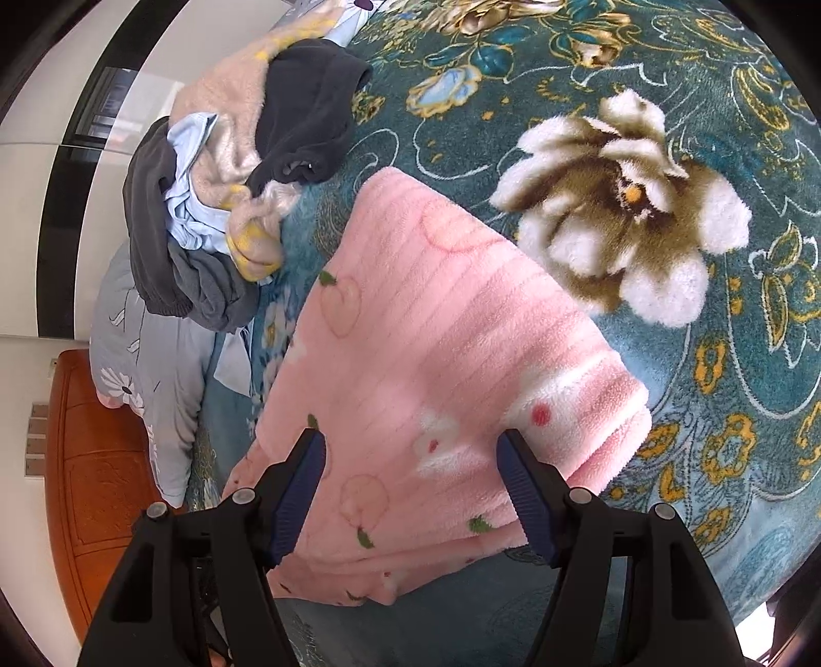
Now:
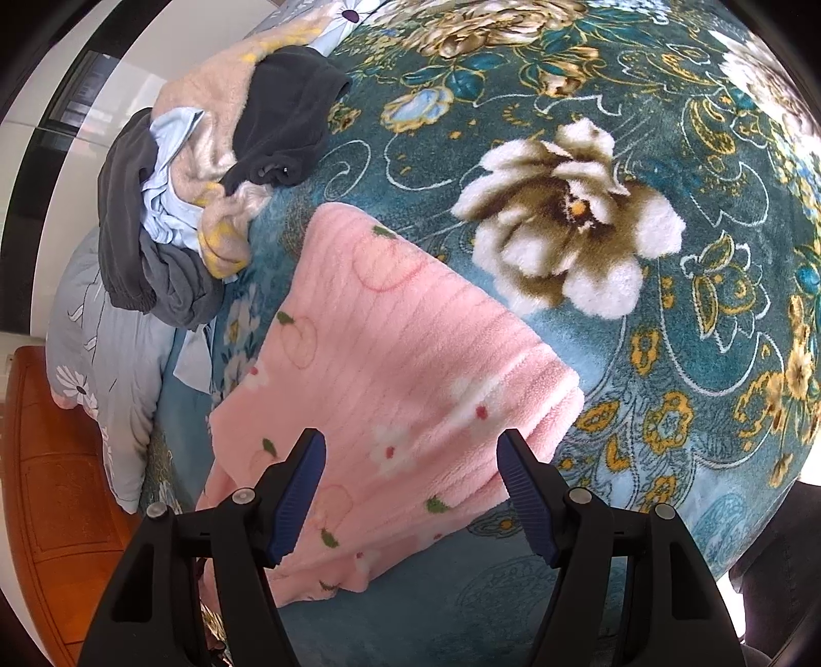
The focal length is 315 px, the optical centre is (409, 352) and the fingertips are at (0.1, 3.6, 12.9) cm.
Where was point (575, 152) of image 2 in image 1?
[623, 128]
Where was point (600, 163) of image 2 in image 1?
[652, 140]
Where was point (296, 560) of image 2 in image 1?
[327, 559]
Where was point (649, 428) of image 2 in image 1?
[708, 455]
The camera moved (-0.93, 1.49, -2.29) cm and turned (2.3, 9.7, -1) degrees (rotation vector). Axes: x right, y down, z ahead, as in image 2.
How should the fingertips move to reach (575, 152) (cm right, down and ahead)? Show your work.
In image 1: (623, 128)
Lens distortion: too large to triangulate
Depth ≈ 17.4 cm
Right of the camera ≈ 12.3 cm
Down from the camera ≈ -14.8 cm
Offset = (right, down, depth) − fingertips = (12.3, -14.8, 17.4) − (0.1, 3.6, 12.9) = (12.2, -18.4, 4.5) cm
Between the fingers? no
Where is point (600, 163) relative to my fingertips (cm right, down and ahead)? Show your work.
In image 1: (652, 140)
Lens distortion: too large to triangulate
Depth ≈ 16.4 cm
Right of the camera ≈ 13.7 cm
Down from the camera ≈ -13.5 cm
Offset = (right, down, depth) − fingertips = (13.7, -13.5, 16.4) − (0.1, 3.6, 12.9) = (13.6, -17.1, 3.5) cm
Between the fingers? no
